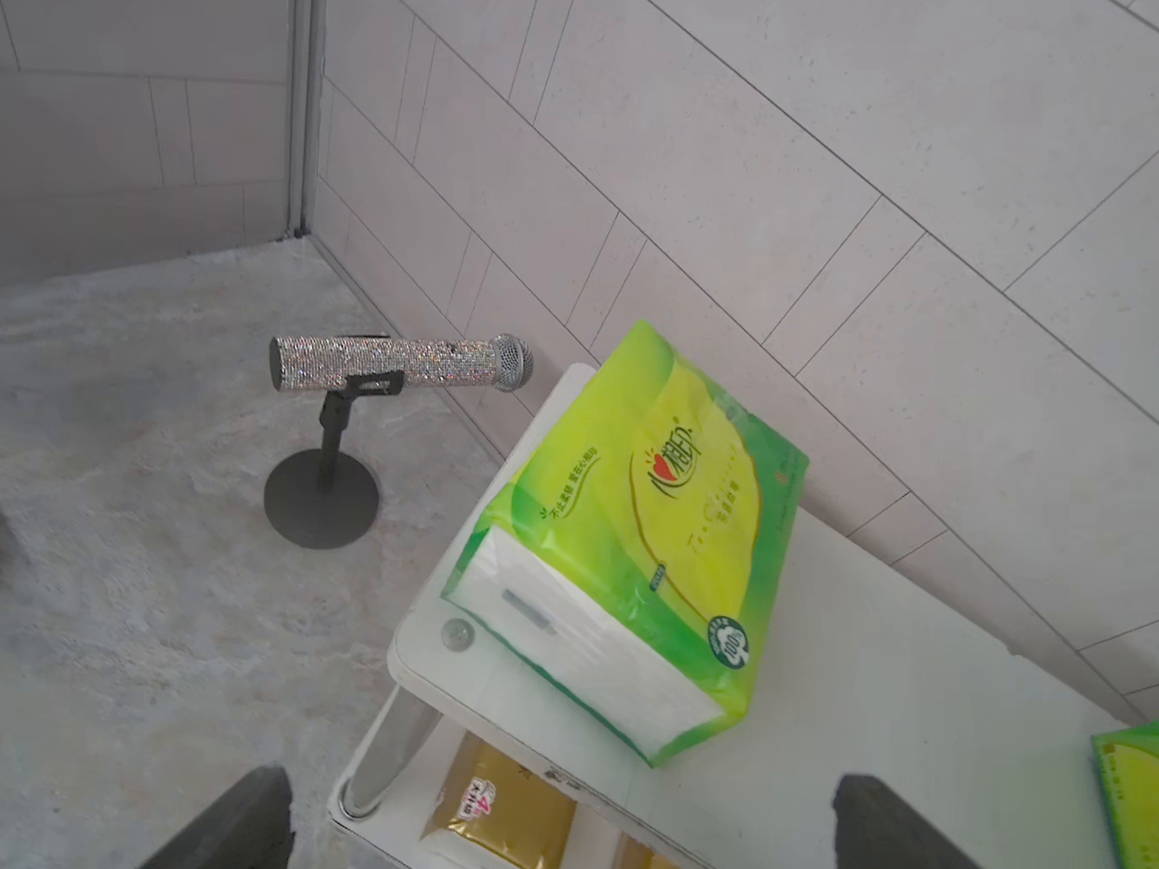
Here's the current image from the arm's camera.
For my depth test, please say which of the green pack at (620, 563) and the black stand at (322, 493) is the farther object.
black stand

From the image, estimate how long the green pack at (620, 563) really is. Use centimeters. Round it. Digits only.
13

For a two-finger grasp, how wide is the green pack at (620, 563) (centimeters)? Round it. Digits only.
9

